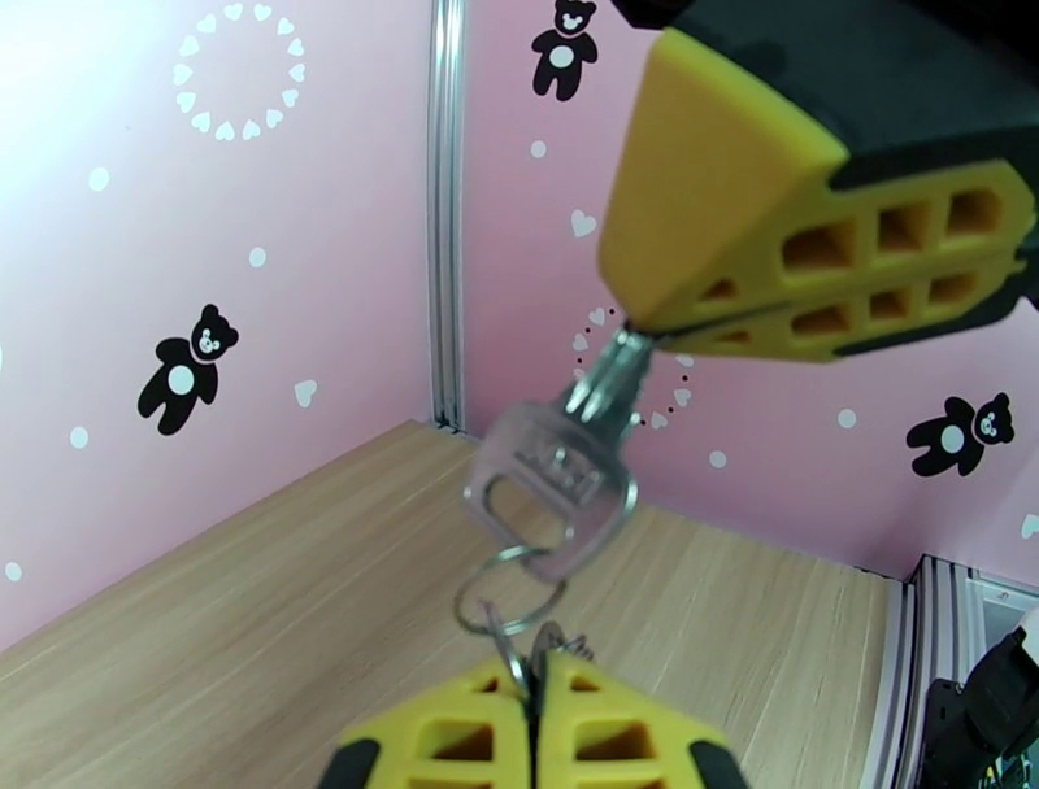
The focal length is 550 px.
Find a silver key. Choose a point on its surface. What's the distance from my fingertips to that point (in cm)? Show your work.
Where the fingertips would meet: at (544, 672), depth ≈ 9.0 cm
Silver key: at (557, 448), depth ≈ 7.5 cm
Forward = object depth − fingertip depth = 7.5 − 9.0 = -1.5 cm
Right of the fingertips ≈ 0.1 cm
Down from the fingertips ≈ -4.2 cm
Total distance = √(forward² + right² + down²) = √((-1.5)² + 0.1² + (-4.2)²) = 4.5 cm
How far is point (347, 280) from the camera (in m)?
0.67
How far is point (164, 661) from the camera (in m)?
0.36
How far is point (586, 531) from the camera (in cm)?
7.2
